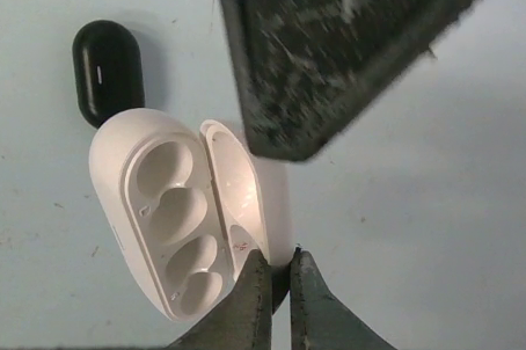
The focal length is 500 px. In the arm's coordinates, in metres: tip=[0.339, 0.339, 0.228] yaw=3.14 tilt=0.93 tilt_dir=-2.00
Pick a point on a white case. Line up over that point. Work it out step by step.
White case: at (160, 205)
Going straight down, the gripper lands at: (131, 208)
Offset right in the picture ≈ -0.039 m (as if seen from straight overhead; perspective puts the point's pixel right of the landing spot)
Offset up in the picture ≈ 0.019 m
Picture right, in the arm's axes = (cos(yaw), sin(yaw)) = (cos(3.14), sin(3.14)) = (-1.000, 0.002)
Picture up, in the arm's axes = (-sin(yaw), cos(yaw)) = (-0.002, -1.000)
Move = offset right × picture right + offset up × picture up = -0.039 × (-1.000, 0.002) + 0.019 × (-0.002, -1.000) = (0.039, -0.019) m
Goal = tip + move = (0.339, 0.339) + (0.039, -0.019) = (0.378, 0.320) m
Distance to move = √(0.039² + (-0.019)²) = 0.043 m
Lined up already (within 0.02 m)? 0.043 ≥ 0.02, so no
